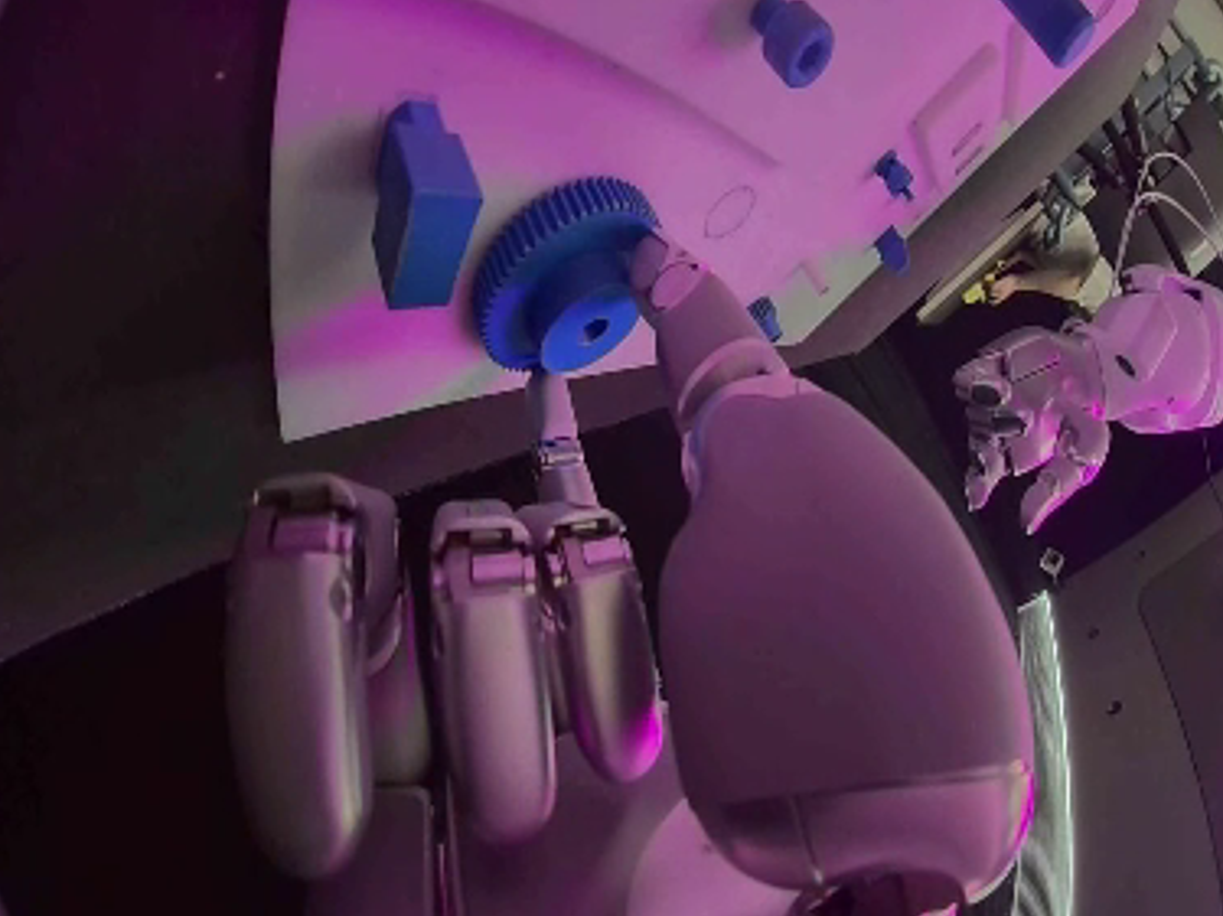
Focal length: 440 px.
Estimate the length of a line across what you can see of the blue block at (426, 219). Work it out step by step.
Actual size ≈ 3.2 cm
Opposite edges: (423, 309), (432, 101)
Size in pixels = sqrt((432 - 423)^2 + (309 - 101)^2) = 208 px
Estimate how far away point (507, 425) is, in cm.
20.3
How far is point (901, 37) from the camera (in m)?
0.10
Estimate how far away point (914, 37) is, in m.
0.11
